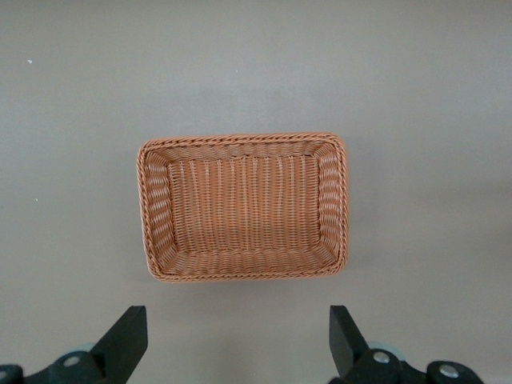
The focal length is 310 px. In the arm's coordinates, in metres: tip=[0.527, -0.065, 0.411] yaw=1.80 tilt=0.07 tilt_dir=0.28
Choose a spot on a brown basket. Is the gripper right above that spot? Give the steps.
Brown basket: pixel (238, 207)
Going straight down, the gripper lands at: (252, 194)
Gap right in the image ≈ -0.025 m
Gap up in the image ≈ -0.024 m
Image right, in the arm's axes = (cos(yaw), sin(yaw)) = (cos(1.80), sin(1.80)) = (-0.227, 0.974)
Image up, in the arm's axes = (-sin(yaw), cos(yaw)) = (-0.974, -0.227)
Move = gap right × image right + gap up × image up = -0.025 × (-0.227, 0.974) + (-0.024) × (-0.974, -0.227) = (0.029, -0.019) m
Target = tip + move = (0.527, -0.065) + (0.029, -0.019) = (0.556, -0.084) m
Distance to move = √(0.029² + (-0.019)²) = 0.035 m
Lined up (within 0.02 m)? 0.035 ≥ 0.02, so no
